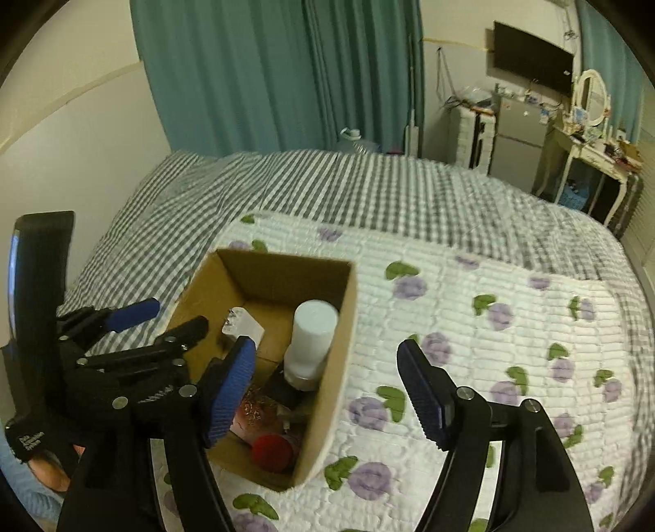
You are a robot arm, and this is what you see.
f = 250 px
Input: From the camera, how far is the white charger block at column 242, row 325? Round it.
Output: 29 centimeters.
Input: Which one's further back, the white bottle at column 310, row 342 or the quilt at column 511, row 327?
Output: The quilt.
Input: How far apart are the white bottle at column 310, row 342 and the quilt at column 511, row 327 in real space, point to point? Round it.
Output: 29 centimeters.
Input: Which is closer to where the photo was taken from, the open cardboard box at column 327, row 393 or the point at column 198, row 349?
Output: The open cardboard box at column 327, row 393.
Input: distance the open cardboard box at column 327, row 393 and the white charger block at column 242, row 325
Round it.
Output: 15 centimeters.
